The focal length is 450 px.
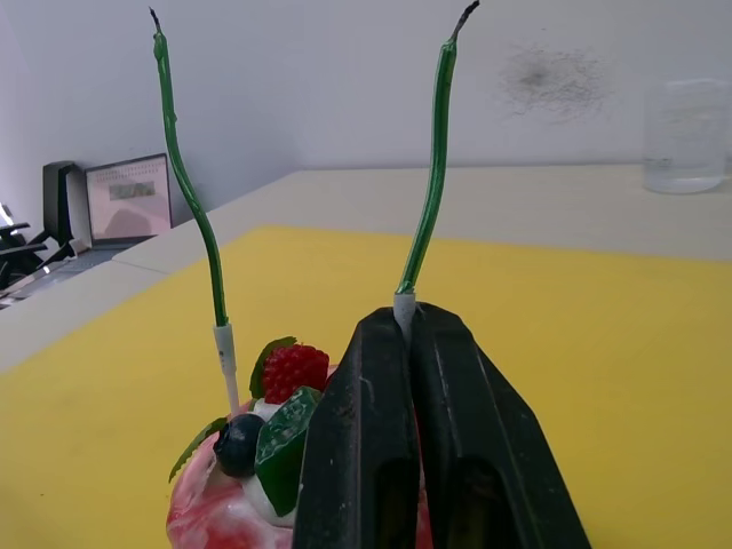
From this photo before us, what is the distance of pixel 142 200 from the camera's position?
103.2 centimetres

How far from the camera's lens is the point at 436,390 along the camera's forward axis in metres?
0.067

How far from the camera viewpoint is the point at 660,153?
415 millimetres

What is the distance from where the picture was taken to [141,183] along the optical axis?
102.2cm

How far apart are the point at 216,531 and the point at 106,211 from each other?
1.209 m

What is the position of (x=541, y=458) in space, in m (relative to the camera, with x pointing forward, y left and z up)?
(0.061, -0.024, -0.025)

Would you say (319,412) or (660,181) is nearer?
(319,412)

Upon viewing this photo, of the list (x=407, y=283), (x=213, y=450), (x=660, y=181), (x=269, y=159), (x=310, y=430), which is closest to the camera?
(x=310, y=430)

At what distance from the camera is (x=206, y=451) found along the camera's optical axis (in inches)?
4.91

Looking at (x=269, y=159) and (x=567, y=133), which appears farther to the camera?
(x=269, y=159)

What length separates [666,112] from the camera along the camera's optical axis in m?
0.400

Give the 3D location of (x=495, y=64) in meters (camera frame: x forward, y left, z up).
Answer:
(0.538, -0.160, 0.256)

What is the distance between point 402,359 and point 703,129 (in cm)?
45.1

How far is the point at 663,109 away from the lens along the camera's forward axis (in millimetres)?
401

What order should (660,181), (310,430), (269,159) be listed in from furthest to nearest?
(269,159) > (660,181) > (310,430)

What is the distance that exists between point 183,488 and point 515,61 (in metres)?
0.557

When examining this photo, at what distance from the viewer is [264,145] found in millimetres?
832

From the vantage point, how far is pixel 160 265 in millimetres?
537

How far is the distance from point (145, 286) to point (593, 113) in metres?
0.536

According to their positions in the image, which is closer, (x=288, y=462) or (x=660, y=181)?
(x=288, y=462)

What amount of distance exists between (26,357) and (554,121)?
591mm

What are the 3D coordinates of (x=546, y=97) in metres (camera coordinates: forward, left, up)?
(0.523, -0.215, 0.209)

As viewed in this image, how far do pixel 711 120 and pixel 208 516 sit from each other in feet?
1.559
